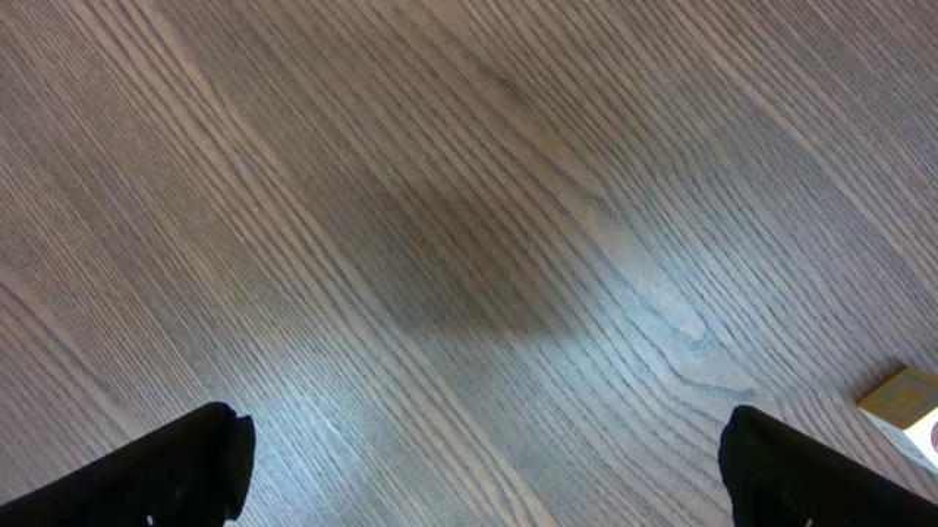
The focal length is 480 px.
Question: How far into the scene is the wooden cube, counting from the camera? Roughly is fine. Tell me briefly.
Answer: 21 cm from the camera.

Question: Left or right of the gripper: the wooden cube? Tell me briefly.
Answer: Right, I think.

